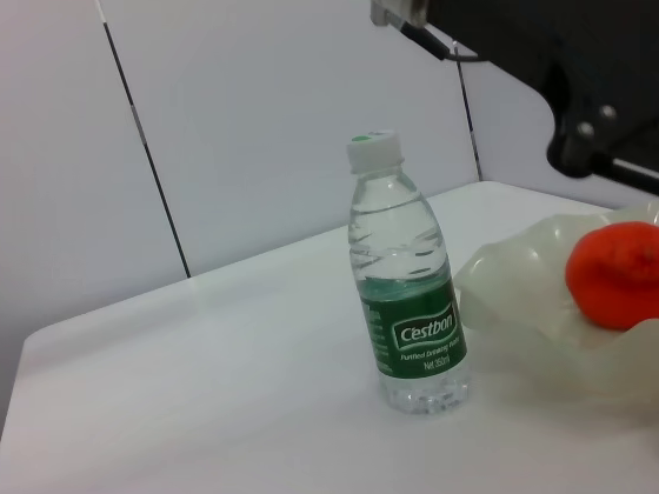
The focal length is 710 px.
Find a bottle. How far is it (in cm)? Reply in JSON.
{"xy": [406, 278], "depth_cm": 42.7}
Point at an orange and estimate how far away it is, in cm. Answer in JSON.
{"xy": [630, 275], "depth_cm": 46.5}
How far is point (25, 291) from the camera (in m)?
0.828
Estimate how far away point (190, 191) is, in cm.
86.3
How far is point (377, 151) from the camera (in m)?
0.412
